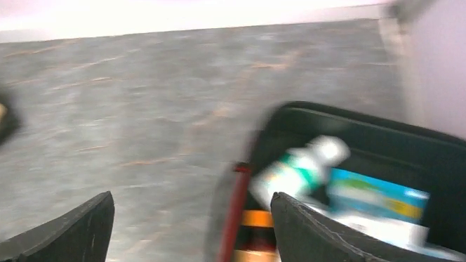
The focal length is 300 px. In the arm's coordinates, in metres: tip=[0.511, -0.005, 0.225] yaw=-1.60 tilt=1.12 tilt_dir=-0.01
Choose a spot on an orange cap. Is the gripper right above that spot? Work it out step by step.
Orange cap: pixel (257, 217)
Where the gripper would land: (203, 219)
Error right in the image ≈ 0.056 m
Error up in the image ≈ 0.000 m
Image right, in the arm's axes = (cos(yaw), sin(yaw)) = (cos(-1.60), sin(-1.60)) = (-0.029, -1.000)
Image up, in the arm's axes = (-sin(yaw), cos(yaw)) = (1.000, -0.029)
Move = error right * image right + error up * image up = 0.056 * (-0.029, -1.000) + 0.000 * (1.000, -0.029) = (-0.002, -0.056) m
Target = tip + move = (0.511, -0.005) + (-0.002, -0.056) = (0.509, -0.061) m
Length of the move = sqrt((-0.002)^2 + (-0.056)^2) = 0.056 m
Lined up (within 0.02 m)? 0.056 >= 0.02, so no
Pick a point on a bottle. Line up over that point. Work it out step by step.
Bottle: pixel (296, 173)
Where the gripper would land: (203, 219)
Error right in the image ≈ 0.097 m
Error up in the image ≈ 0.042 m
Image right, in the arm's axes = (cos(yaw), sin(yaw)) = (cos(-1.60), sin(-1.60)) = (-0.029, -1.000)
Image up, in the arm's axes = (-sin(yaw), cos(yaw)) = (1.000, -0.029)
Move = error right * image right + error up * image up = 0.097 * (-0.029, -1.000) + 0.042 * (1.000, -0.029) = (0.039, -0.098) m
Target = tip + move = (0.511, -0.005) + (0.039, -0.098) = (0.550, -0.103) m
Length of the move = sqrt(0.039^2 + (-0.098)^2) = 0.105 m
Lined up before the move (within 0.02 m)? 0.105 >= 0.02, so no
